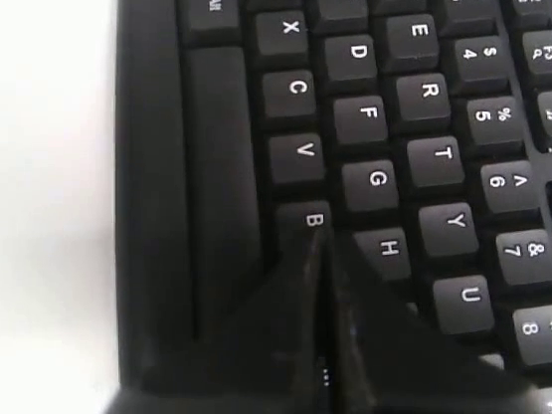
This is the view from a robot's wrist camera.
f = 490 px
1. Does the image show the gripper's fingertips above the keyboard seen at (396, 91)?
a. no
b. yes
a
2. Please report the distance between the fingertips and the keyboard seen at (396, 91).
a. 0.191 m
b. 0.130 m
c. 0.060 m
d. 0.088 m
c
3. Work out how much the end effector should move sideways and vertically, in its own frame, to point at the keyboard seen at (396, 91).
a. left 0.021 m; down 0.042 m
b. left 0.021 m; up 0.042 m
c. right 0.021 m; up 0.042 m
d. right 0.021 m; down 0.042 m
c
